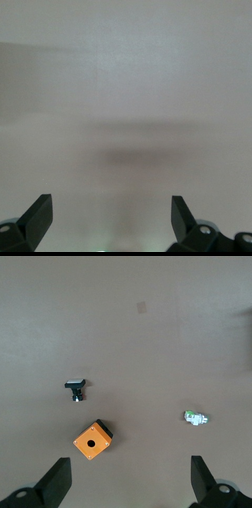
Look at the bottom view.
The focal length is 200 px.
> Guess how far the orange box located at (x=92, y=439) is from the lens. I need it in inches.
approximately 21.9 in
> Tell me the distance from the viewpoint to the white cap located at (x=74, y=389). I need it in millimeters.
approximately 572 mm
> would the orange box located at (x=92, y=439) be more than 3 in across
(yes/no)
yes
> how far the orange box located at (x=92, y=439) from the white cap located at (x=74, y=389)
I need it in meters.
approximately 0.148 m
